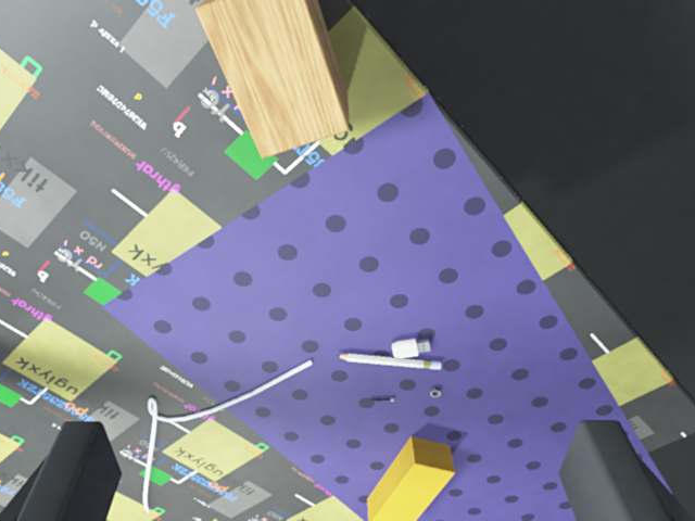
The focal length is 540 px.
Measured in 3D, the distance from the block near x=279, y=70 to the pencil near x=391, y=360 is 314 mm.
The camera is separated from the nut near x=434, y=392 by 565 mm.
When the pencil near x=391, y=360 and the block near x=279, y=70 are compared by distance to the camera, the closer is the block.
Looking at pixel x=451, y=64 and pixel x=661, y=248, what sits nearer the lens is pixel x=451, y=64.
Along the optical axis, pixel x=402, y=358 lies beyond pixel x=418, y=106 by 142 mm.
